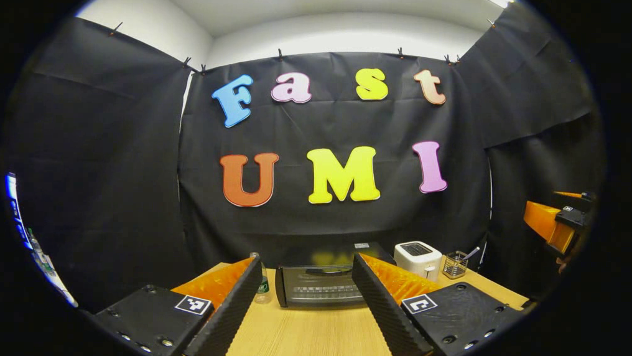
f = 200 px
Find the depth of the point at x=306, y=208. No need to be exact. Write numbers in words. Nine hundred three millimetres.
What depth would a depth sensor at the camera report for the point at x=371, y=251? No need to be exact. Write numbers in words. Five hundred thirty-eight millimetres.
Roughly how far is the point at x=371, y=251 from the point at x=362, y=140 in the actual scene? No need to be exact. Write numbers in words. Six hundred four millimetres.
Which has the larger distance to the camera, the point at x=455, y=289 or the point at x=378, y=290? The point at x=378, y=290.
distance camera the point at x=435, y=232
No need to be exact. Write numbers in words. Eight hundred twenty-seven millimetres.
